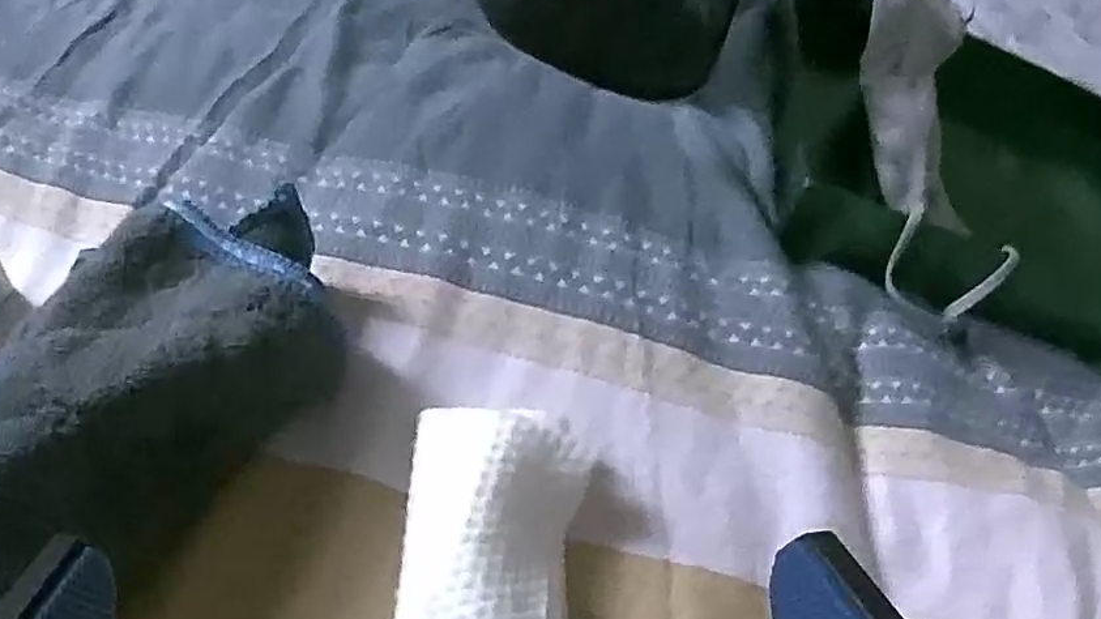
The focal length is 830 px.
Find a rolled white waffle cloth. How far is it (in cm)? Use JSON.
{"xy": [477, 606], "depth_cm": 19.0}
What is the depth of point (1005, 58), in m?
0.403
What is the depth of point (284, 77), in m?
0.369
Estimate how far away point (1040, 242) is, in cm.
35.3
